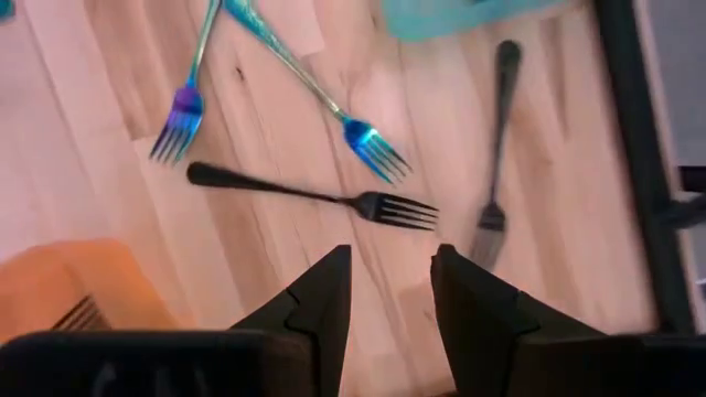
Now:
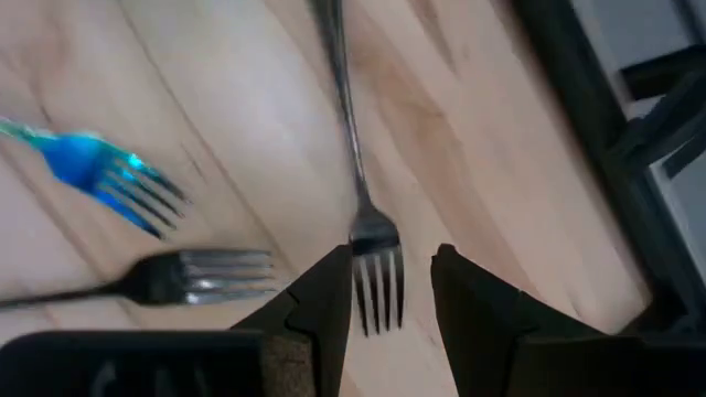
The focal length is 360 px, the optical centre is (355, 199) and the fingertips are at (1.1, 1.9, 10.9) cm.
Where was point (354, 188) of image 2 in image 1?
[487, 192]
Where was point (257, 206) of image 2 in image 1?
[433, 185]
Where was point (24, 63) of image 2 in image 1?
[348, 80]
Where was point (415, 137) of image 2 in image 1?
[531, 172]
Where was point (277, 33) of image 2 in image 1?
[473, 93]
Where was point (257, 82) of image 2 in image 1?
[454, 118]
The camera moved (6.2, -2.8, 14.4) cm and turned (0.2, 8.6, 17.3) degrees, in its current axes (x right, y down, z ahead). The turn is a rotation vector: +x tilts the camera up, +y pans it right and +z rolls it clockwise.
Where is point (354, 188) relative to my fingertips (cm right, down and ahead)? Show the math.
Same point in image 1: (487, 192)
Lens distortion: small
Corrected for the turn = (487, 192) rotated by (-0.2, -8.6, -17.3) degrees = (422, 164)
Shift in x = 422 - 354 = 68 px
Pixels from centre = 422 - 355 = 67 px
Depth = (focal length * move right - pixels from centre * move ahead) / shift = (360 * 6.2 - 67 * 14.4) / 68 = (2232 - 964.8) / 68 = 1267.2 / 68 = 18.6 cm
Right of the camera = (x - centre x) * depth / focal length = (354 - 355) * 18.6 / 360 = -0.1 cm
Down from the camera = (y - centre y) * depth / focal length = (188 - 199) * 18.6 / 360 = -0.6 cm
Offset = (right, down, depth) - fingertips = (-0.1, -0.6, 18.6) - (1.1, 1.9, 10.9) = (-1.2, -2.5, 7.7) cm
Would closing now pinch that exact spot? no
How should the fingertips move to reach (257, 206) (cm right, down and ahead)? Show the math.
Same point in image 1: (433, 185)
Lens distortion: small
Corrected for the turn = (433, 185) rotated by (-0.2, -8.6, -17.3) degrees = (371, 172)
Shift in x = 371 - 257 = 114 px
Pixels from centre = 371 - 355 = 16 px
Depth = (focal length * move right - pixels from centre * move ahead) / shift = (360 * 6.2 - 16 * 14.4) / 114 = (2232 - 230.4) / 114 = 2001.6 / 114 = 17.6 cm
Right of the camera = (x - centre x) * depth / focal length = (257 - 355) * 17.6 / 360 = -4.8 cm
Down from the camera = (y - centre y) * depth / focal length = (206 - 199) * 17.6 / 360 = 0.3 cm
Offset = (right, down, depth) - fingertips = (-4.8, 0.3, 17.6) - (1.1, 1.9, 10.9) = (-5.9, -1.6, 6.7) cm
Would closing now pinch that exact spot? no
